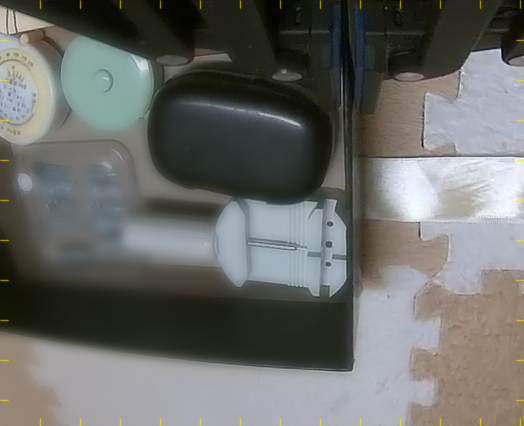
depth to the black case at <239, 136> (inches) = 8.1
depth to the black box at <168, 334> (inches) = 9.3
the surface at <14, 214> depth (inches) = 11.0
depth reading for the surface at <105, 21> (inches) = 3.4
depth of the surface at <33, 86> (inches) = 9.1
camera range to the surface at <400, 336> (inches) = 10.8
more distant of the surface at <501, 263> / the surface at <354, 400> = surface at <354, 400>
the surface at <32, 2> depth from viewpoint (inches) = 2.9
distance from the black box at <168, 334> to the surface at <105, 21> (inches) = 6.9
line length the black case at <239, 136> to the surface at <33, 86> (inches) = 4.3
